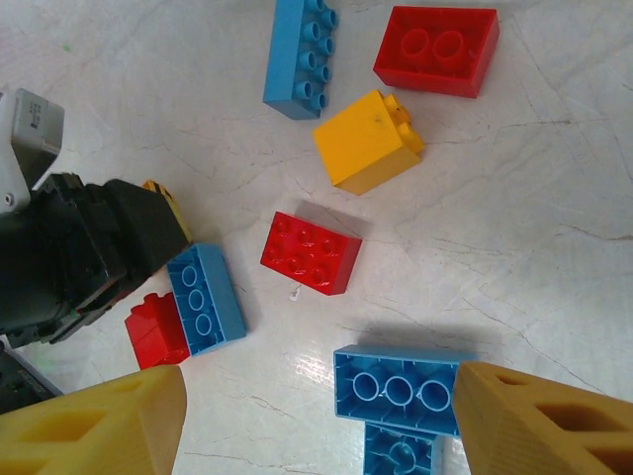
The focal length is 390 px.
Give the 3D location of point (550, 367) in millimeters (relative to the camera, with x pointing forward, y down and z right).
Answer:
(164, 55, 102)

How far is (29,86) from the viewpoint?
1.369 feet

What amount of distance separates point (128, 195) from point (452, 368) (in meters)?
0.185

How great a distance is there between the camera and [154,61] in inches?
12.26

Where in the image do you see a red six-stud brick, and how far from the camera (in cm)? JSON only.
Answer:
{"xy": [312, 252], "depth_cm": 20.5}

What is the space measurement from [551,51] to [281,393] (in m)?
0.224

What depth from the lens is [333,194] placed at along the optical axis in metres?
0.222

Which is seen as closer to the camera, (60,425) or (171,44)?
(60,425)

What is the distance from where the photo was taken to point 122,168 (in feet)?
1.064

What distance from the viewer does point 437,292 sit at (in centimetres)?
19.0

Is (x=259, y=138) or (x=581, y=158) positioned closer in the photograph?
(x=581, y=158)

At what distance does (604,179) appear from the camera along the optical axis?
15.9cm

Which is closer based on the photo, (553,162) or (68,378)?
(553,162)

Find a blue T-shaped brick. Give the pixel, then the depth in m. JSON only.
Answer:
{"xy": [401, 391], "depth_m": 0.178}

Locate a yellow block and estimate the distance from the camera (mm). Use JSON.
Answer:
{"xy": [368, 141], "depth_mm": 179}

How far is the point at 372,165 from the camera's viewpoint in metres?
0.180

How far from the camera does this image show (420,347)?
0.192m

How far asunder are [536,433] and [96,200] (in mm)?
206

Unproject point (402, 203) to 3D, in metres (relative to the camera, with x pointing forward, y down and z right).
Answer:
(0.202, -0.018, 0.047)

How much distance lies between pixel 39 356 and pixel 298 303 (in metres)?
0.308
